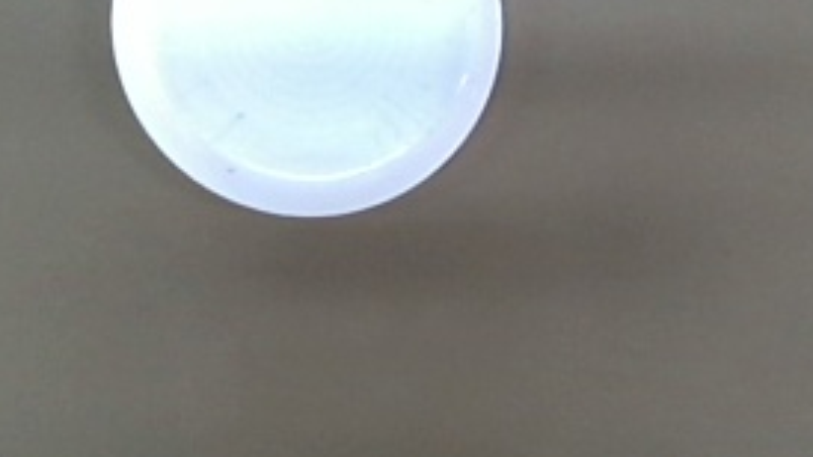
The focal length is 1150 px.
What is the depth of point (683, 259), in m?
0.588
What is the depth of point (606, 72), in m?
0.571
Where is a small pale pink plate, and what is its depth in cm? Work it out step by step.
Pixel: (307, 22)
Edges: (111, 25), (502, 25)
Span in the image = 502 − 111 = 391 px
True span ≈ 18.8 cm
Distance = focal length × true span / span in the image = 1150 × 18.8 / 391 = 55.3 cm
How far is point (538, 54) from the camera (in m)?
0.569
